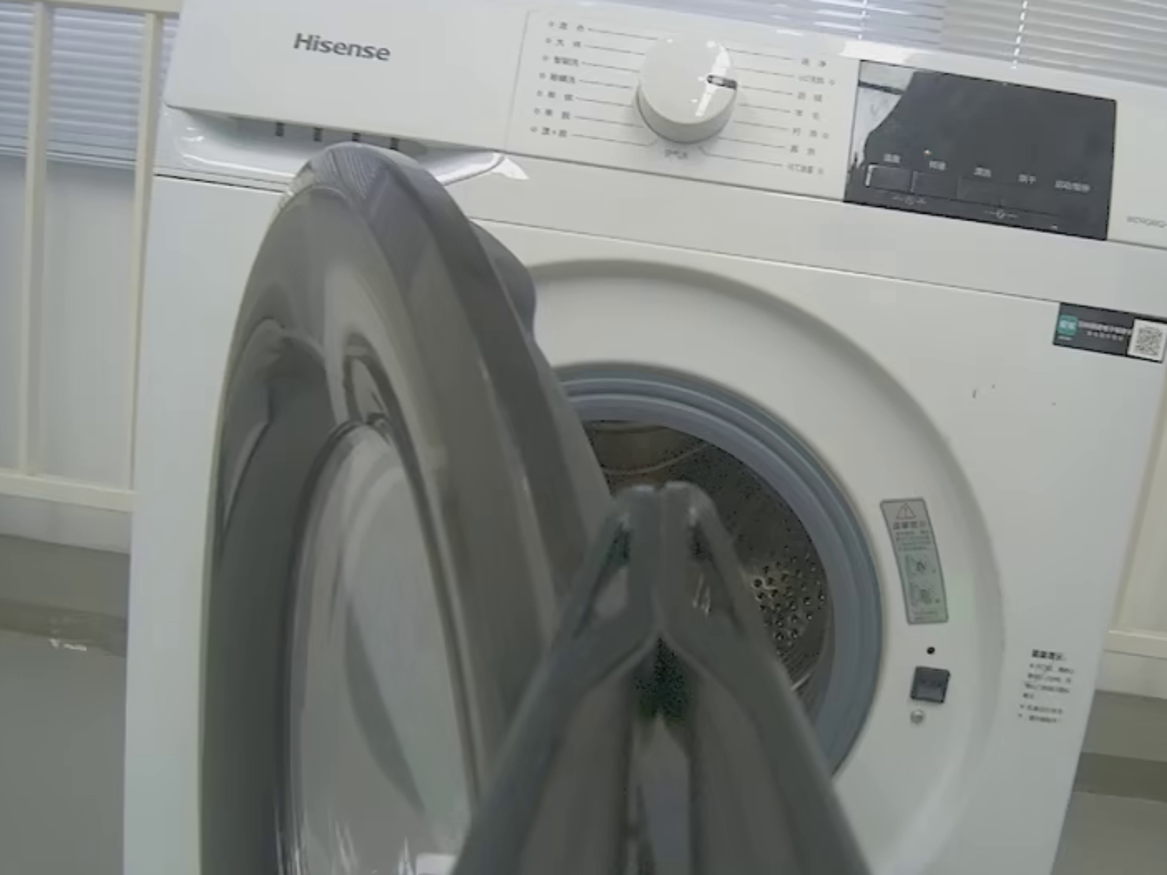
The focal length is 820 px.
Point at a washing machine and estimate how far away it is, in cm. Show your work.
Position in the image: (794, 286)
Edge pixels: (137, 470), (1117, 575)
Size in pixels = √((1117 − 137)² + (575 − 470)²) = 986 px
Actual size ≈ 58.2 cm
Depth = focal length × actual size / size in pixels = 820 × 58.2 / 986 = 48.4 cm
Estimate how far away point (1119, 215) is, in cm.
45.3
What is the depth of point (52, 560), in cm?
113.8
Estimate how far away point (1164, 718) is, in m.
1.278
